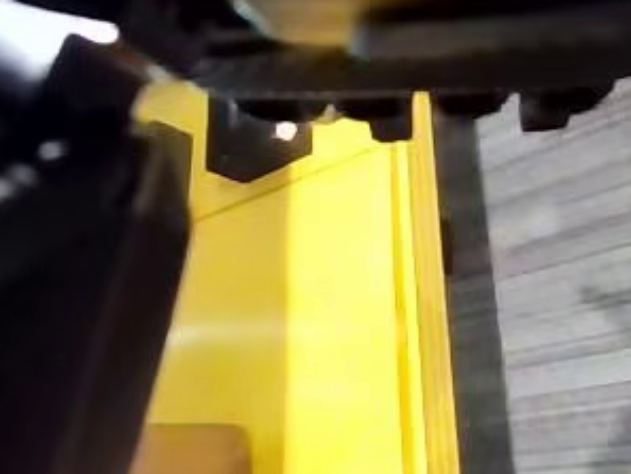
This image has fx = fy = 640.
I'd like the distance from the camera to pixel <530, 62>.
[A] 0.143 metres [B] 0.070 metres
B
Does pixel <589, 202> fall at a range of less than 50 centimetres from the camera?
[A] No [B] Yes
A
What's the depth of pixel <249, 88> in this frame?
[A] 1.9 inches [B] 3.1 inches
B
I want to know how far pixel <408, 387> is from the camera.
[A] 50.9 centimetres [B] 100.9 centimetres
A
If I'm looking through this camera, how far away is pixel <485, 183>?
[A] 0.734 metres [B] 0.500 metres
A
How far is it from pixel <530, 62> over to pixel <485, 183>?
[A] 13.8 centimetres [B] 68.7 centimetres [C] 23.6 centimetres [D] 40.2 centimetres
B
